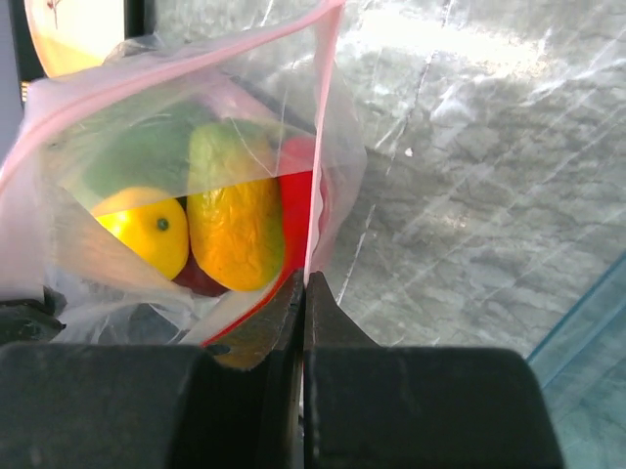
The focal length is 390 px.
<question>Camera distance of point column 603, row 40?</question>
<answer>Approximately 6.9 in.</answer>
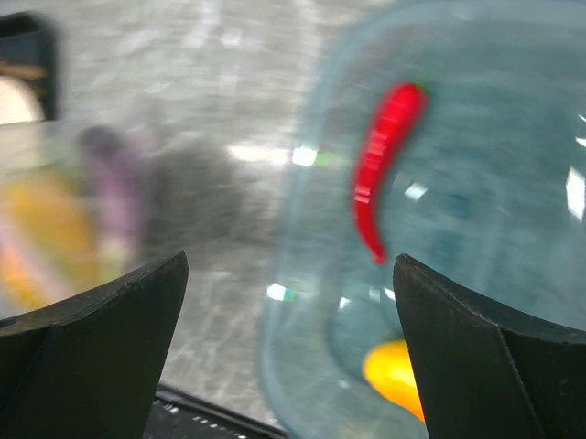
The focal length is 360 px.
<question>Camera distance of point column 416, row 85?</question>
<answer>Approximately 12.8 in.</answer>
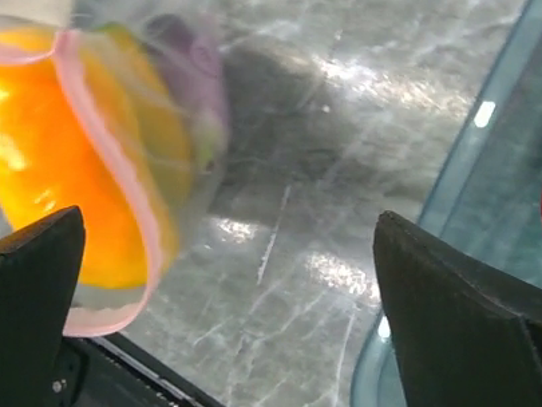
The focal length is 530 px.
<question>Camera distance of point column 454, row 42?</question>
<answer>Approximately 13.8 in.</answer>
